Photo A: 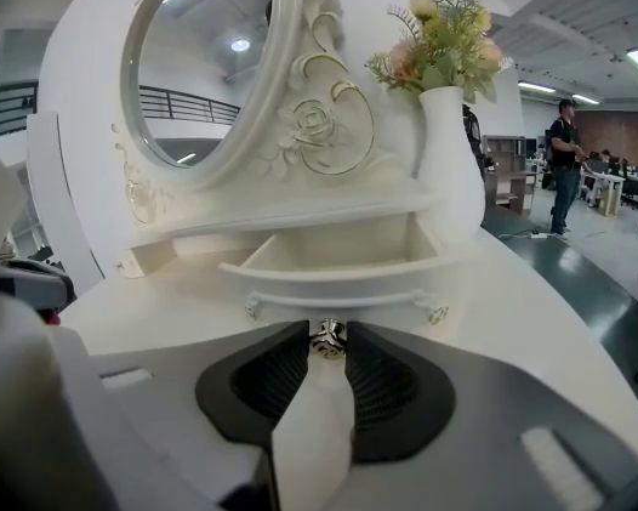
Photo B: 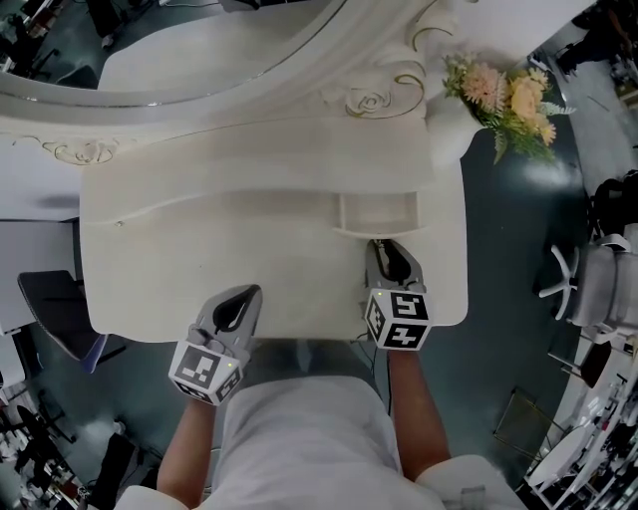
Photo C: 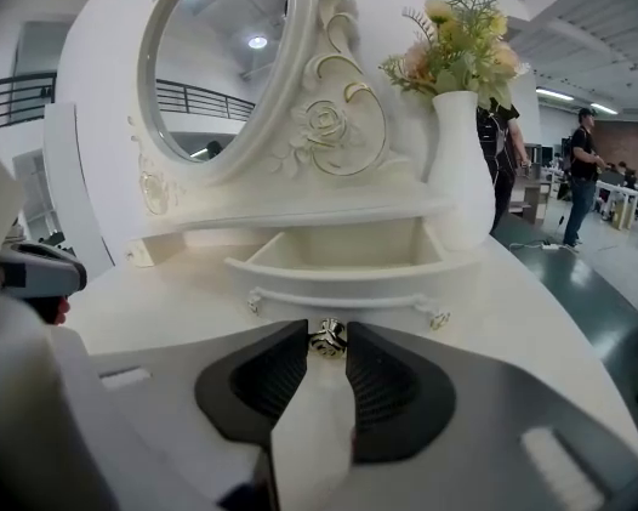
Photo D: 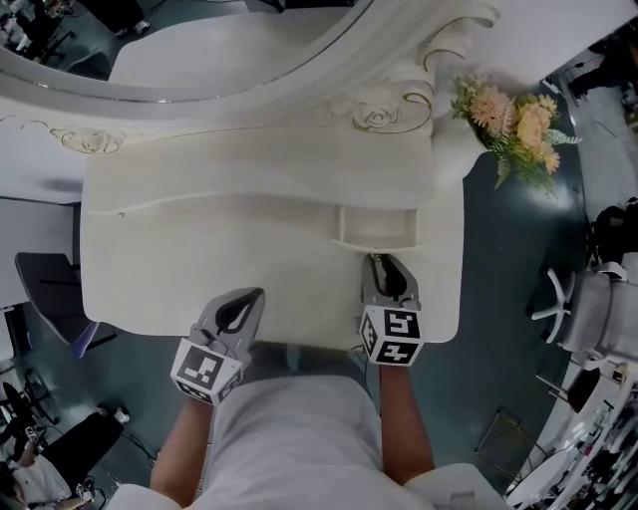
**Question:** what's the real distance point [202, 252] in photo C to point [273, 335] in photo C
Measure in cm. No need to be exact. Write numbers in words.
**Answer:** thirty-nine centimetres

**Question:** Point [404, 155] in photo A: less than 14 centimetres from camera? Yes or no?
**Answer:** no

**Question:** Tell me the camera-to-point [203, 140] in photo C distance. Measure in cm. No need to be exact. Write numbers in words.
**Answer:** three hundred forty-eight centimetres

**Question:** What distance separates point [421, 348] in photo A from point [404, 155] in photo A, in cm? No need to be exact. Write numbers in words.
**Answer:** twenty-six centimetres

